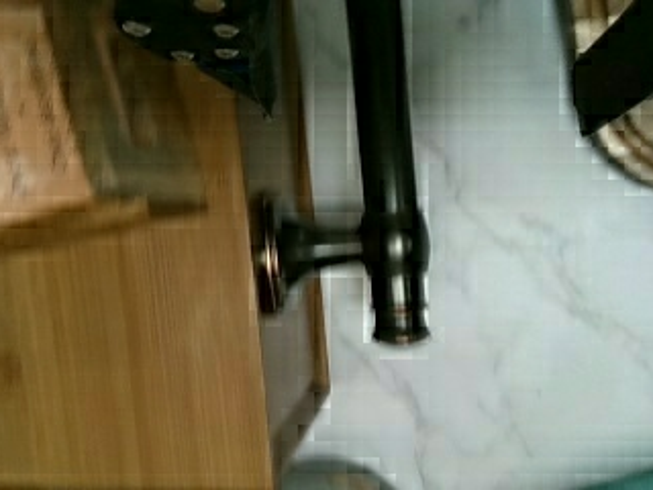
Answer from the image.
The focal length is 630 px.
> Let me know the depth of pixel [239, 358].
218 millimetres
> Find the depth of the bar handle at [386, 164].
246 millimetres
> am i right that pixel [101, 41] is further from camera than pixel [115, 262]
no
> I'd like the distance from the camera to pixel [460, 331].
330 millimetres
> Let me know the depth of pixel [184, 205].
197 millimetres
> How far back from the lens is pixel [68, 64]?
150 millimetres
